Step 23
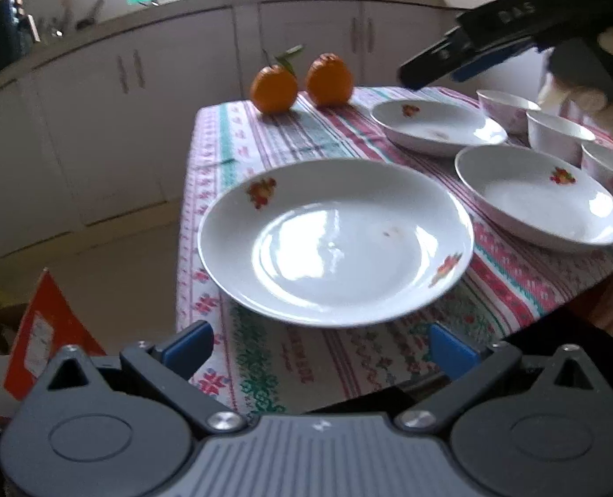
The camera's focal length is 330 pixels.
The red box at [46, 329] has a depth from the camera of fifty-one centimetres.
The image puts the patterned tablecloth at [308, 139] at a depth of forty-one centimetres.
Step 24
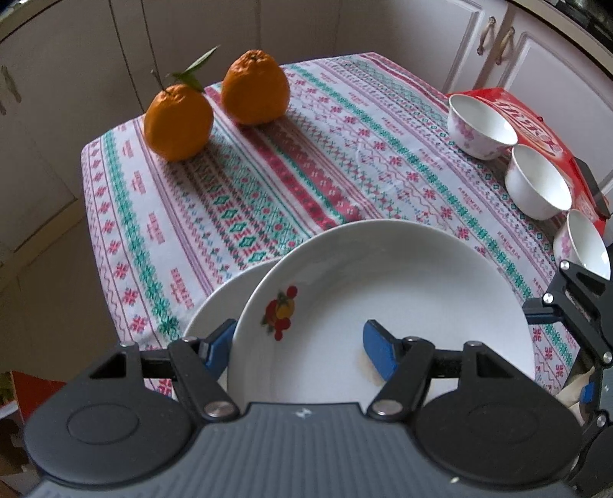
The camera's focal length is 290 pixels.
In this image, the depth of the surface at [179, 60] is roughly sixty-eight centimetres.
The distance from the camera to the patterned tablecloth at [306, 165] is twenty-nine centimetres.
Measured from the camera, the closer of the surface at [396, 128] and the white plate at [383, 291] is the white plate at [383, 291].
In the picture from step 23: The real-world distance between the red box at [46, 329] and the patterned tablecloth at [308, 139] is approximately sixty-four centimetres.
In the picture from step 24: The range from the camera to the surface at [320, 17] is eighty-two centimetres.
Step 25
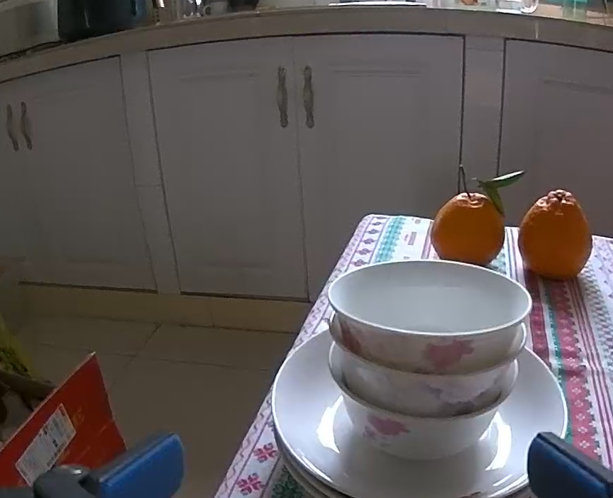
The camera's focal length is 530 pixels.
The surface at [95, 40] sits one hundred twenty centimetres from the camera.
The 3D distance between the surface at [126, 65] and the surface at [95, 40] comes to eleven centimetres.
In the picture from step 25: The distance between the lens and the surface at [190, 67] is one hundred nineteen centimetres.
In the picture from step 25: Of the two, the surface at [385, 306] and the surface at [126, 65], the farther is the surface at [126, 65].
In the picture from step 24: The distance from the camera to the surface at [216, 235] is twenty-four centimetres.
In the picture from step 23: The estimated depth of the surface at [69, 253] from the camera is one hundred sixteen centimetres.
